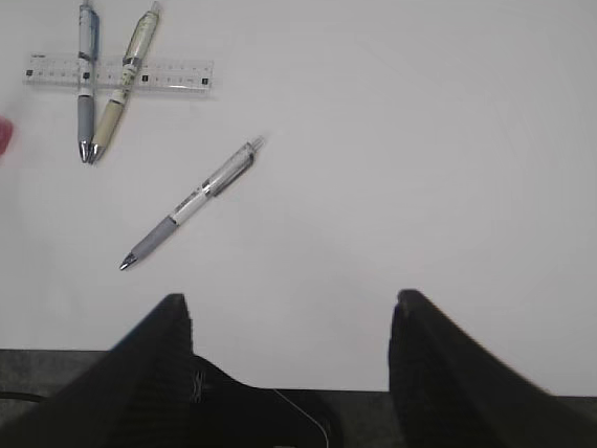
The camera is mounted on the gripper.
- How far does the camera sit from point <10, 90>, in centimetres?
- Approximately 43.3 centimetres.
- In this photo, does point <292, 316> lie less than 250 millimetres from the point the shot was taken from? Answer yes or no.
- No
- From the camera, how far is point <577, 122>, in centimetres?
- Roughly 38.7 centimetres.
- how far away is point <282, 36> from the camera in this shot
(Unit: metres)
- The depth is 0.419 metres.
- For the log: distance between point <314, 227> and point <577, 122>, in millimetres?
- 212 millimetres
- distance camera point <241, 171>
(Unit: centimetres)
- Looks like 40.1 centimetres.
